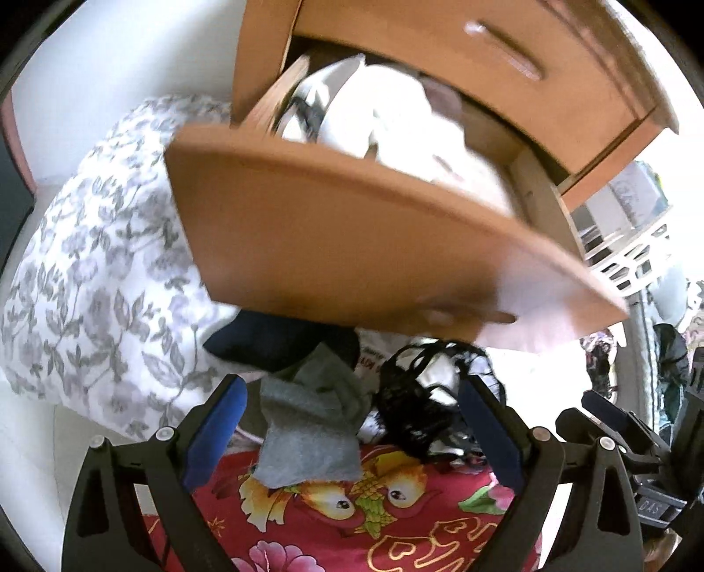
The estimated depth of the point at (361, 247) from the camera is 11.9 cm.
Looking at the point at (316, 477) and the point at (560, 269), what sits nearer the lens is the point at (560, 269).
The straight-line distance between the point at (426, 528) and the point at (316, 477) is 10.5 cm.
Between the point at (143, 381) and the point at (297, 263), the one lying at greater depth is the point at (143, 381).
